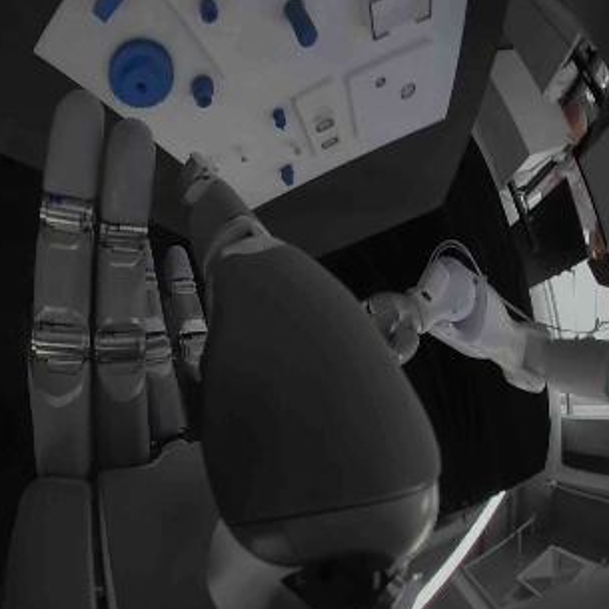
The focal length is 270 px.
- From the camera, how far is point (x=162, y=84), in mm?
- Estimated at 185 millimeters.
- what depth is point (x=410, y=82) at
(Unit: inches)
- Maybe 11.5 inches.
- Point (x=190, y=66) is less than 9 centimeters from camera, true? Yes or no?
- no
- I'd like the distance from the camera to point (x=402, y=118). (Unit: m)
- The depth is 0.356 meters.
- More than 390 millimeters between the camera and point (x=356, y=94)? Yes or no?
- no
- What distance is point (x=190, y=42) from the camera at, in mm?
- The camera is 174 millimeters from point (x=190, y=42).
